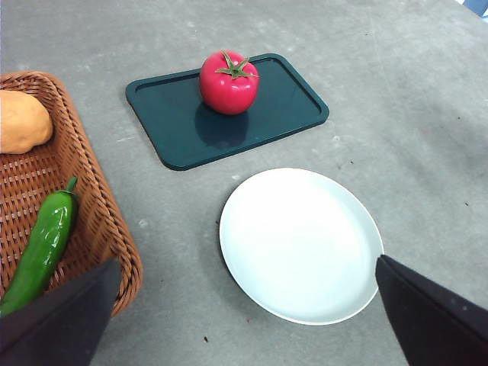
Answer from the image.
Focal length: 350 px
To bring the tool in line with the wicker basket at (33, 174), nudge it left.
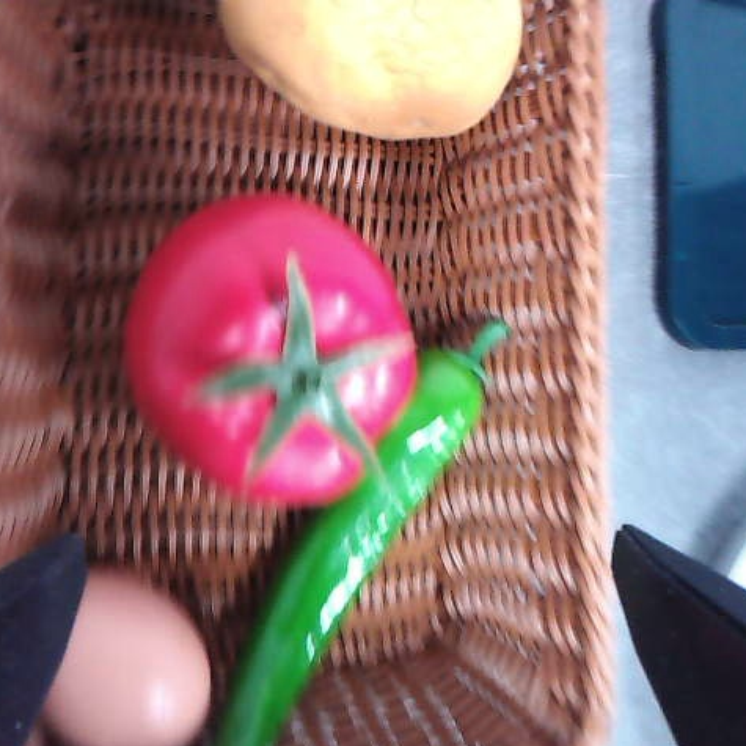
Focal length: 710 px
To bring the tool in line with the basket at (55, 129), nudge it left.
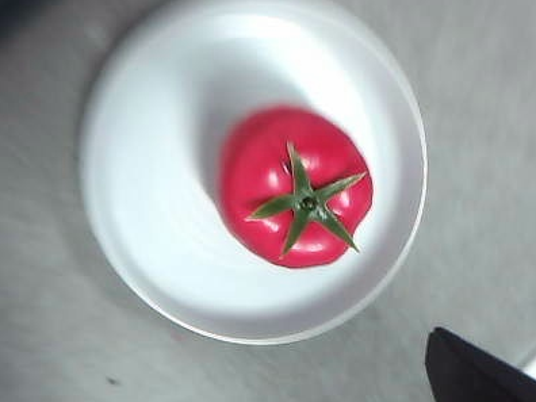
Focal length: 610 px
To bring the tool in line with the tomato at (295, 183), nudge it right.
